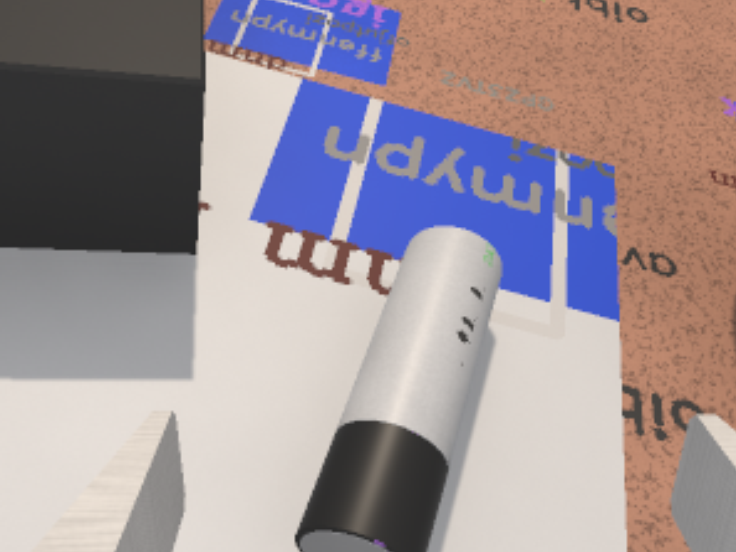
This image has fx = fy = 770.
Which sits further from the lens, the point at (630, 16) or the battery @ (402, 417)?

The point at (630, 16) sits farther back.

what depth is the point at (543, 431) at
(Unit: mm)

Looks like 157 mm.

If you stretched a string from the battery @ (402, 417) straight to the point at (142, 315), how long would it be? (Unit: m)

Looks like 0.060 m.

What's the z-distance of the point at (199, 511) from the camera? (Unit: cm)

The point at (199, 511) sits about 13.1 cm away.

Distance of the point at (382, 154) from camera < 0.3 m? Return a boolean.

true

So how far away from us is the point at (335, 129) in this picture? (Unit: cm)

Approximately 20.2 cm.

